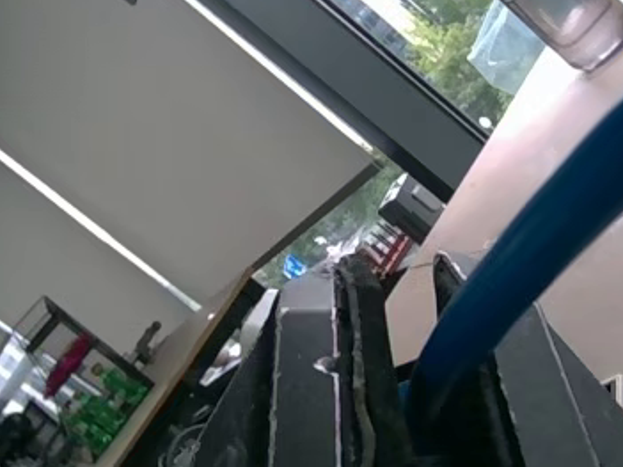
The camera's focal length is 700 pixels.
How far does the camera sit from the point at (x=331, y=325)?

~3.0 inches

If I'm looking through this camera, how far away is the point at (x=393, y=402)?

~2.6 inches

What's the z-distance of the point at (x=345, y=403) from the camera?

~2.6 inches

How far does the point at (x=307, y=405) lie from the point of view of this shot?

~2.6 inches

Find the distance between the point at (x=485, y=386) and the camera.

~2.7 inches

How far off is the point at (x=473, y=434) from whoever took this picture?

~2.7 inches

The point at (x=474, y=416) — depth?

~2.7 inches

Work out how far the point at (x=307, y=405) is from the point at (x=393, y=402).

~0.3 inches

